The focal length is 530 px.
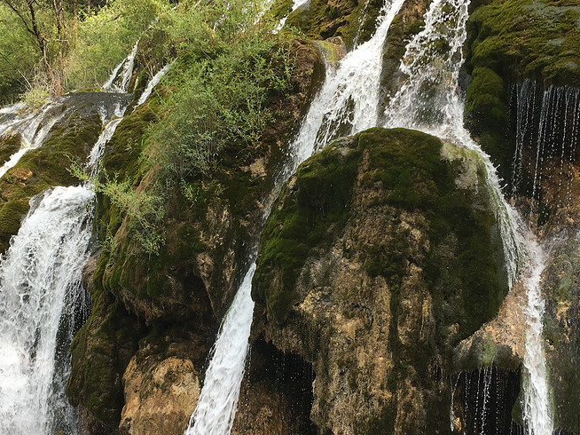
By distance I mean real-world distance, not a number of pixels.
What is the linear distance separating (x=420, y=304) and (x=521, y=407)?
1.24m

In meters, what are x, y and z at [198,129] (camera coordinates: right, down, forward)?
(-1.26, -1.18, 7.32)

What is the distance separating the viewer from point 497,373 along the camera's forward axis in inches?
187

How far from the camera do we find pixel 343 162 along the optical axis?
18.9 feet

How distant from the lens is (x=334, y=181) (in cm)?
578

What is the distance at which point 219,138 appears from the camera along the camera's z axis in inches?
291

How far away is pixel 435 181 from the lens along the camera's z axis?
546 centimetres

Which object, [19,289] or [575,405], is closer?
[575,405]

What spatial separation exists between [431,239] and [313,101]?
3.49 meters

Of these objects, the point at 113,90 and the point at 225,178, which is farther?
the point at 113,90

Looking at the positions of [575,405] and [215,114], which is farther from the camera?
[215,114]

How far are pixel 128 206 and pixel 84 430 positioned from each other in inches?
133

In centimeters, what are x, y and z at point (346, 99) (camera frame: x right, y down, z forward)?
(79, -166, 786)

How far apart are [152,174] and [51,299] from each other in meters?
3.04

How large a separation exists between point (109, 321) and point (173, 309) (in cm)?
119

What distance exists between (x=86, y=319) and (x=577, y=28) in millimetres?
7876

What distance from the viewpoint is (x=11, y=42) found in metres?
20.8

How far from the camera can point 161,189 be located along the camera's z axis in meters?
7.39

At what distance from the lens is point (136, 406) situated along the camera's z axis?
643 cm

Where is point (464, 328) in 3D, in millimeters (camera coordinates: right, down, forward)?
(1594, 1031, 4884)

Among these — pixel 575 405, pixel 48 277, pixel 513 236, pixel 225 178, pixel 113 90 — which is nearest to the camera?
pixel 575 405

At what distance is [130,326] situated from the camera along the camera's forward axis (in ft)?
24.5

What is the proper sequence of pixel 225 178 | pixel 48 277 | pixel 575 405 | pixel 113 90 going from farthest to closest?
pixel 113 90
pixel 48 277
pixel 225 178
pixel 575 405
